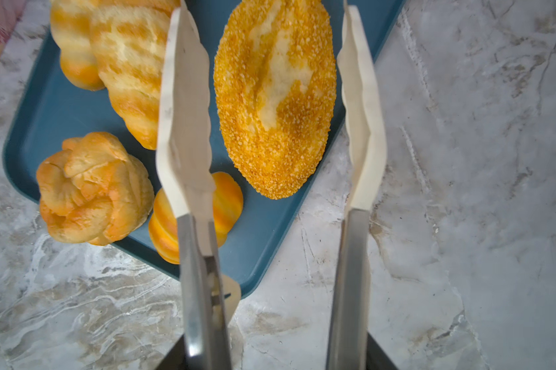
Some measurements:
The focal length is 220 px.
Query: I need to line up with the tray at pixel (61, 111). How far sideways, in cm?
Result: Roughly 20.9 centimetres to the left.
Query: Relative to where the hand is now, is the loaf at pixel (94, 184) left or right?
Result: Left, judging by the image.
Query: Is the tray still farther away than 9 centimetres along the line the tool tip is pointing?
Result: Yes
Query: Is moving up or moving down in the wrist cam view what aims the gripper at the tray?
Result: Move the hand up.
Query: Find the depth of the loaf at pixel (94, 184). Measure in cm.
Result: It's 18.0 centimetres away.
